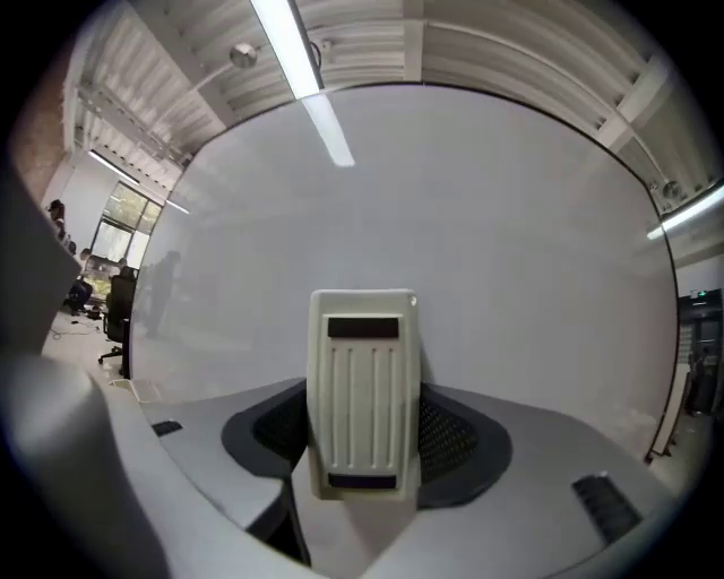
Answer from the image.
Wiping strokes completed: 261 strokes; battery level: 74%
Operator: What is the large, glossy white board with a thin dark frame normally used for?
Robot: It is normally used for writing or drawing on with erasable markers.
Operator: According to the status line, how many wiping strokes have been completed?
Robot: 261 strokes
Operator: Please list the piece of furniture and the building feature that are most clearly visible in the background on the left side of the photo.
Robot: Black office chair, window
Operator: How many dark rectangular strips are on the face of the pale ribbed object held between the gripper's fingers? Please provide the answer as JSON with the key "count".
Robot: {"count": 2}
Operator: how far away is the eraser at (362, 390) from the spot at (344, 382)
Robot: I'd say 1.0cm.
